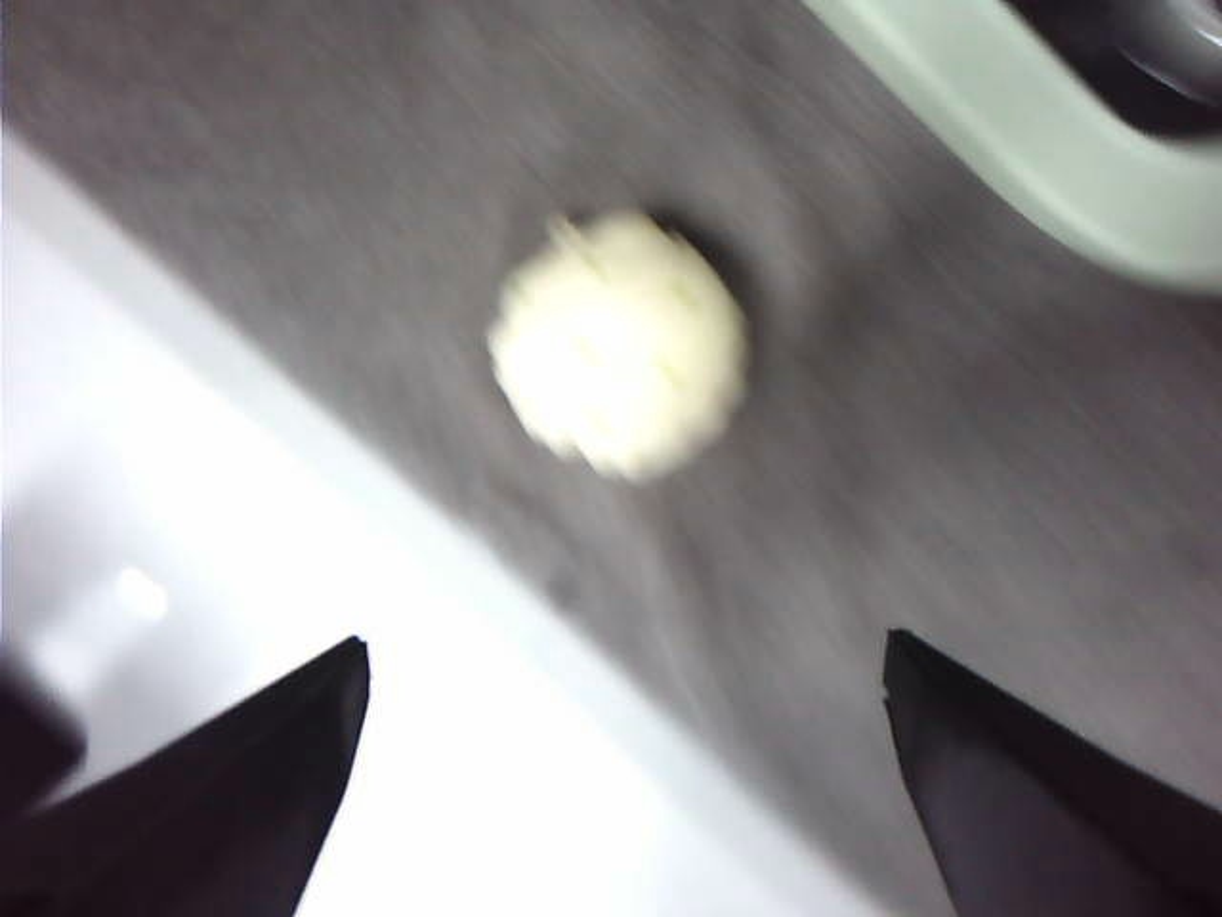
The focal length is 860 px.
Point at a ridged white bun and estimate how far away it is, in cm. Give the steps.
Pixel: (617, 339)
Endpoints: (538, 441), (699, 257)
Size in the image = sqrt((699 - 538)^2 + (441 - 257)^2) = 244 px
Real size: about 5.7 cm
Distance = focal length * real size / size in the image = 860 * 5.7 / 244 = 20.1 cm
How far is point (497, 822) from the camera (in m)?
0.25
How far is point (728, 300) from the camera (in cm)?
19.7
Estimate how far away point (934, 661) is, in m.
0.11
